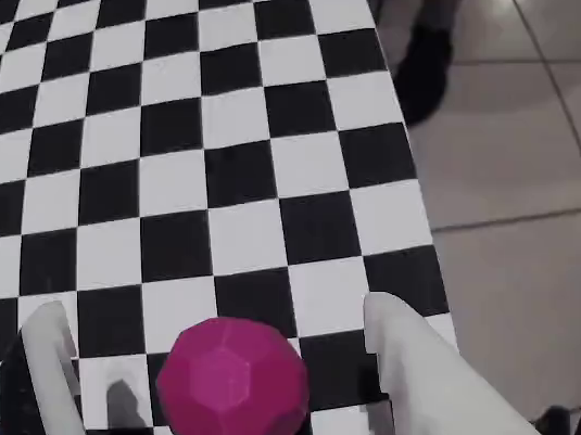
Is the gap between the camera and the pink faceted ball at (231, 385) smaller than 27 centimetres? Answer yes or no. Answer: yes
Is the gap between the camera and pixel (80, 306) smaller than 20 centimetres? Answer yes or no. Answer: yes
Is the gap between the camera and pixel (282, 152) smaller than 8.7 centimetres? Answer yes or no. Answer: no
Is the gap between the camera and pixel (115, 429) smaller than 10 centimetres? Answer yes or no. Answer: no
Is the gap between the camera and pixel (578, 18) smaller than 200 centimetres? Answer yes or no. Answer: yes
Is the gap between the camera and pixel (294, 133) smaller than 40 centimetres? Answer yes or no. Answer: yes
